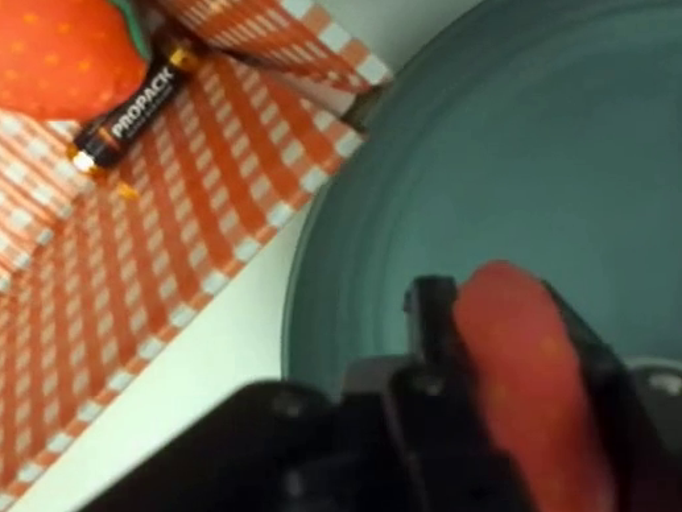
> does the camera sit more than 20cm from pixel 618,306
Yes.
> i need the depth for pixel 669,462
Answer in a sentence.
Seen from the camera, pixel 669,462 lies at a depth of 10.4cm.
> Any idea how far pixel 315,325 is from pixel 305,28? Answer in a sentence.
The Euclidean distance from pixel 315,325 to pixel 305,28 measures 11.9cm.
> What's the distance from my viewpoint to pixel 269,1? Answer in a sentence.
In this image, the depth of pixel 269,1 is roughly 20.4cm.
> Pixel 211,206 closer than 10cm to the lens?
No.
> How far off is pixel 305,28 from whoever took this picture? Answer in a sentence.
From the viewpoint of this photo, pixel 305,28 is 20.6cm away.
